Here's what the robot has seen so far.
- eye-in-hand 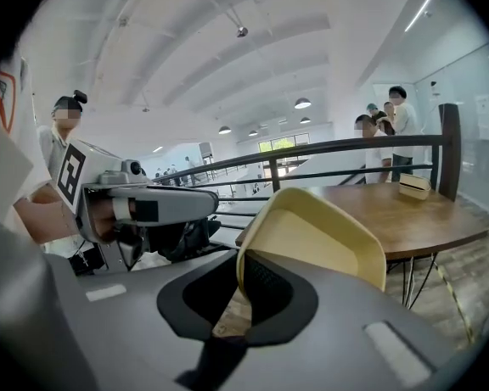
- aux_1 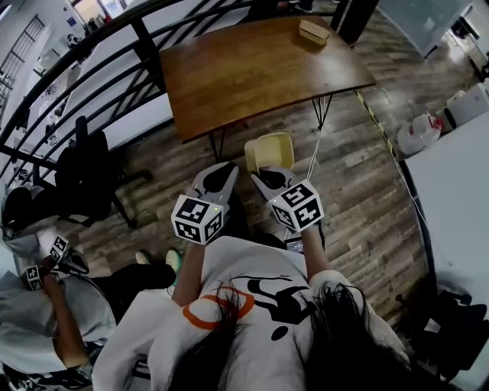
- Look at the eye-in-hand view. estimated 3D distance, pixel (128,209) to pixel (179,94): 16.0 feet
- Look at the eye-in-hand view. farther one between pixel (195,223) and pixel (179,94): Pixel (179,94)
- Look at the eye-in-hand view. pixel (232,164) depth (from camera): 3.8 feet
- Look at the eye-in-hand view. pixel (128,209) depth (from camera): 0.3 feet
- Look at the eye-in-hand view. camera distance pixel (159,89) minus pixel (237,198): 4.1 feet
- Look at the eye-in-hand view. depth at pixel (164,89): 8.8 feet
